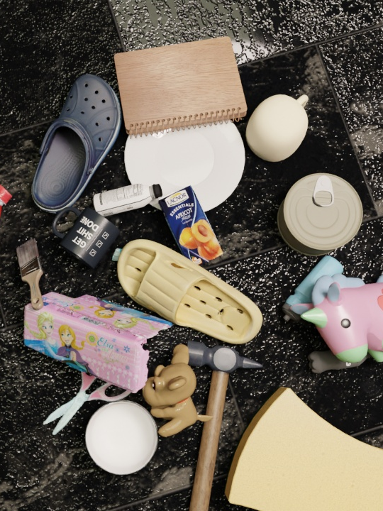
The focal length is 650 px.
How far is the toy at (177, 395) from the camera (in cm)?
100.7
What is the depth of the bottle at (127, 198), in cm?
110.2
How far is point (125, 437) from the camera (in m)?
1.008
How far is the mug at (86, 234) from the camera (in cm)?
109.0
